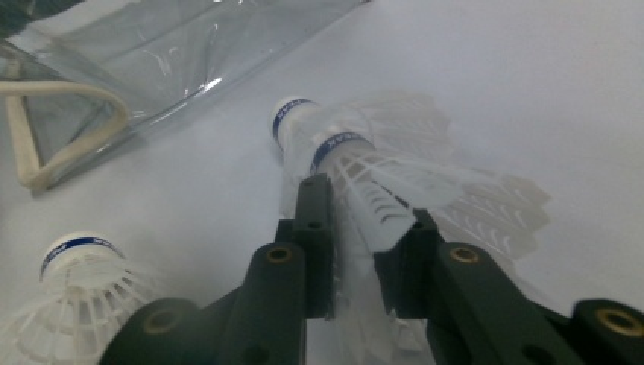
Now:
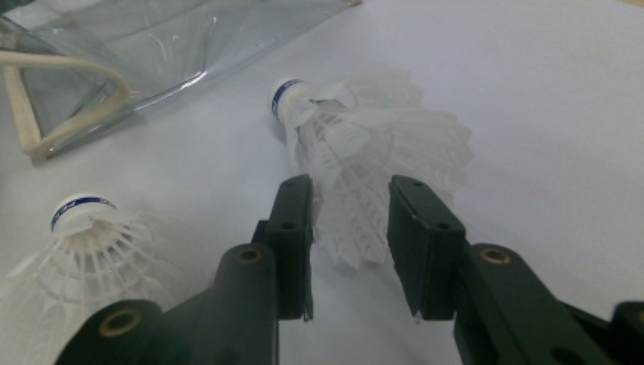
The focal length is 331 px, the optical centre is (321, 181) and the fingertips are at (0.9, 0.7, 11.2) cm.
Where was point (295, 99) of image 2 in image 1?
[299, 123]
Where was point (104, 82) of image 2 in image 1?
[103, 104]
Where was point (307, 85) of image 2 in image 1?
[314, 106]
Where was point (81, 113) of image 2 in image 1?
[80, 138]
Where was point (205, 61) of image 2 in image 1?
[208, 73]
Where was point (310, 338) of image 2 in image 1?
out of view
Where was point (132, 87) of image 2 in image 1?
[131, 108]
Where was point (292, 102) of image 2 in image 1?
[296, 127]
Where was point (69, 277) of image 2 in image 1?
[60, 333]
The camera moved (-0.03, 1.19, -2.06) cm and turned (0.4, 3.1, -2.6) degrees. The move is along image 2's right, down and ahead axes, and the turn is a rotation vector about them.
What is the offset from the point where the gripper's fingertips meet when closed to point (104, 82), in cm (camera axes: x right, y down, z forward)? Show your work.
Match in image 1: (103, 104)
Lens distortion: small
With the camera's turn undone = (103, 104) rotated by (-0.4, -3.1, 2.6) degrees = (81, 93)
Disparity in x = 81 − 104 = -23 px
Pixels from centre = 81 − 321 = -240 px
Depth = (focal length × move right − pixels from centre × move ahead) / disparity = (331 × (-0.03) − (-240) × (-2.06)) / (-23) = (-9.93 − 494.4) / (-23) = -504.33 / (-23) = 21.9 cm
Right of the camera ≈ -14.5 cm
Down from the camera ≈ -6.6 cm
Offset = (right, down, depth) − fingertips = (-14.5, -6.6, 21.9) − (0.9, 0.7, 11.2) = (-15.4, -7.3, 10.7) cm
Would the fingertips close on that exact spot? no
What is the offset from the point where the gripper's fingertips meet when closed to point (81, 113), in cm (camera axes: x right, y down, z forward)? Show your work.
Match in image 1: (80, 138)
Lens distortion: small
With the camera's turn undone = (80, 138) rotated by (-0.4, -3.1, 2.6) degrees = (54, 127)
Disparity in x = 54 − 81 = -27 px
Pixels from centre = 54 − 321 = -267 px
Depth = (focal length × move right − pixels from centre × move ahead) / disparity = (331 × (-0.03) − (-267) × (-2.06)) / (-27) = (-9.93 − 550.02) / (-27) = -559.95 / (-27) = 20.7 cm
Right of the camera ≈ -15.2 cm
Down from the camera ≈ -4.3 cm
Offset = (right, down, depth) − fingertips = (-15.2, -4.3, 20.7) − (0.9, 0.7, 11.2) = (-16.1, -5.0, 9.5) cm
Would the fingertips close on that exact spot? no
